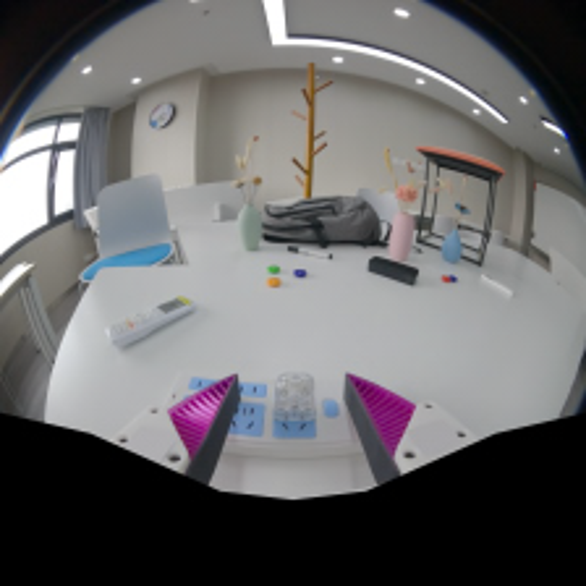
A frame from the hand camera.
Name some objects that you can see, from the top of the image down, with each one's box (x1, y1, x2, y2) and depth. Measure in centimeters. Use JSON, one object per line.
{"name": "white chair", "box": [78, 175, 175, 285], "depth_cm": 91.1}
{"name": "white chair", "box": [356, 188, 398, 225], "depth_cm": 152.5}
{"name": "gray backpack", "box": [262, 196, 385, 249], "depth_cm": 74.3}
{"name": "green vase", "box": [238, 204, 262, 251], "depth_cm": 66.4}
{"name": "pink vase", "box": [387, 212, 413, 262], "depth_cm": 65.4}
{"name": "white chair", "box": [432, 215, 455, 235], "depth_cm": 204.4}
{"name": "blue vase", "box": [442, 230, 460, 264], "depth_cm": 70.2}
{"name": "black case", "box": [369, 256, 419, 285], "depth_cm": 55.1}
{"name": "white remote control", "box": [105, 296, 196, 348], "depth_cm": 27.2}
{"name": "white blue power strip", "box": [167, 371, 361, 458], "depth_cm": 17.4}

